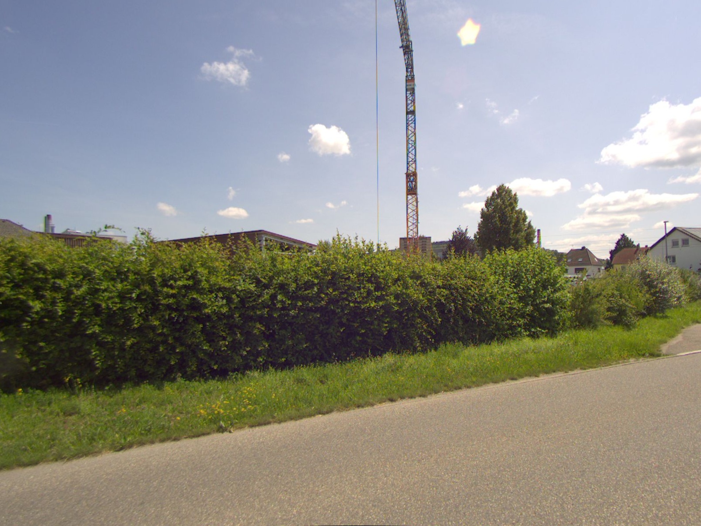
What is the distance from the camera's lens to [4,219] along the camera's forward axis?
110ft

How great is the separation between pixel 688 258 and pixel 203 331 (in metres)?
88.2

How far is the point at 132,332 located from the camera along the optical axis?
6.72m

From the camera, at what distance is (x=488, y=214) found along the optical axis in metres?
45.0

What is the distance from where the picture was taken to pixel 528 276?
12057mm

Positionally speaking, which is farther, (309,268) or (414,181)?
(414,181)

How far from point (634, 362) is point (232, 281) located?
303 inches

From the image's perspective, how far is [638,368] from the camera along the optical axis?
7447 mm

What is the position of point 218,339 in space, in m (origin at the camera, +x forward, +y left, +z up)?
(7.47, 2.27, -1.26)

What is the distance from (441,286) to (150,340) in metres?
6.32

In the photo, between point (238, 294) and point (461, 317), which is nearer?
point (238, 294)

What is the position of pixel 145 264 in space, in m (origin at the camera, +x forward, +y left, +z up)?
(6.89, 3.24, -0.02)

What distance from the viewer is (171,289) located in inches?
273

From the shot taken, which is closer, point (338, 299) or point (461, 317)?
point (338, 299)

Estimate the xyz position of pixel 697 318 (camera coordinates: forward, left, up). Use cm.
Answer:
(1737, -1424, -219)

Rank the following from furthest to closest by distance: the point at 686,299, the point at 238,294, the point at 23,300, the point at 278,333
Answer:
the point at 686,299 → the point at 278,333 → the point at 238,294 → the point at 23,300

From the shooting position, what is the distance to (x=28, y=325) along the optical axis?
6.22 meters

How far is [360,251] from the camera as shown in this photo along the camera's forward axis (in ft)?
30.1

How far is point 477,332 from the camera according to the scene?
35.1 feet

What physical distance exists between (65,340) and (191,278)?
192 cm

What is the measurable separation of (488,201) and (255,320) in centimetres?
4270

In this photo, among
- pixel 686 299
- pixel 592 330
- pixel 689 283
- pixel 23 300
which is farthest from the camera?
pixel 689 283

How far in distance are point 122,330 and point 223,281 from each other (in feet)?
5.54
